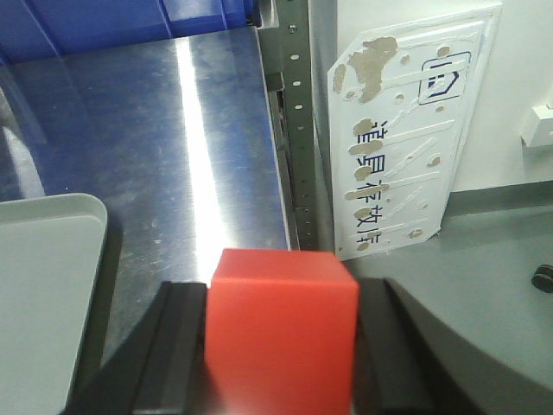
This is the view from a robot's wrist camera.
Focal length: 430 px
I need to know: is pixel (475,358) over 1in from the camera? Yes
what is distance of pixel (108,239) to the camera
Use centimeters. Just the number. 32.7
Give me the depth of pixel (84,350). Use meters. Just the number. 0.272
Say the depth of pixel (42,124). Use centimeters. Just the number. 43.3
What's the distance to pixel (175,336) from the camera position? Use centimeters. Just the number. 8.7
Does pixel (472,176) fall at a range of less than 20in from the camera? No
